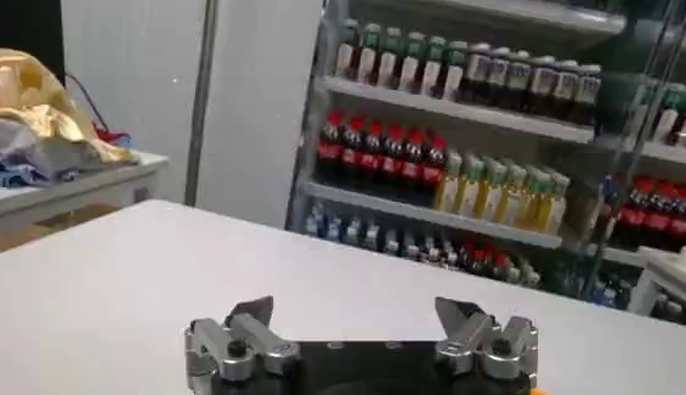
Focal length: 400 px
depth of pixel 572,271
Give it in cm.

129 cm.

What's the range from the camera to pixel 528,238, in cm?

It's 134 cm away.

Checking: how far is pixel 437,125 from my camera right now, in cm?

Somewhere near 162 cm.

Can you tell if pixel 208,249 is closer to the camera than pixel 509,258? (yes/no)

Yes.

